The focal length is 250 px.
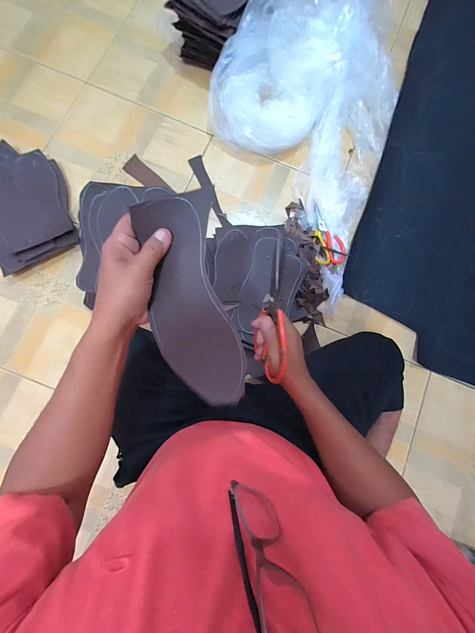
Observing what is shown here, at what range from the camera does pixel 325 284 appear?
0.661m

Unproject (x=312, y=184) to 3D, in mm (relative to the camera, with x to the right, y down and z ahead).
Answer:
(215, -375, 711)

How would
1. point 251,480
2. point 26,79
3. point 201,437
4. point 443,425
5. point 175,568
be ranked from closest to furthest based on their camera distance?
point 175,568
point 251,480
point 201,437
point 443,425
point 26,79

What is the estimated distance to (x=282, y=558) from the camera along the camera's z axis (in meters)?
0.194

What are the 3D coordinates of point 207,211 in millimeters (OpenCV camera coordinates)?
(-83, -292, 692)

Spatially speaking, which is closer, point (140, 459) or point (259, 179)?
point (140, 459)

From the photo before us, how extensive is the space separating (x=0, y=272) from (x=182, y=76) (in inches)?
30.07

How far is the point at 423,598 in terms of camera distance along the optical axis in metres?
0.185

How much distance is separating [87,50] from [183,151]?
0.433 metres

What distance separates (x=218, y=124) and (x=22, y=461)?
0.838 metres

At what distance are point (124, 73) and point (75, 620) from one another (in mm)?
1105

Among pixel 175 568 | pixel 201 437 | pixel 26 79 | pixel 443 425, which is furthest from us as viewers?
pixel 26 79

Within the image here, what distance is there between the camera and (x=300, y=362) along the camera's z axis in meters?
0.381

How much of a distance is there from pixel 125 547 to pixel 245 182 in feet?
2.553

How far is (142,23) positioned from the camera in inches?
30.62

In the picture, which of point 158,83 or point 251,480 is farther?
point 158,83

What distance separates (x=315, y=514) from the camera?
250 mm

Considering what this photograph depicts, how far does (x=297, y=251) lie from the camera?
64.6 centimetres

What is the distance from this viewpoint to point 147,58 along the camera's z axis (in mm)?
757

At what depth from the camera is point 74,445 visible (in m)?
0.274

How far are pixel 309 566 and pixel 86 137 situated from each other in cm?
99.0

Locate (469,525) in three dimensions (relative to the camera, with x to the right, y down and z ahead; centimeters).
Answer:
(55.7, 50.1, 59.5)

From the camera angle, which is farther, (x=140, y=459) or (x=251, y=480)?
(x=140, y=459)
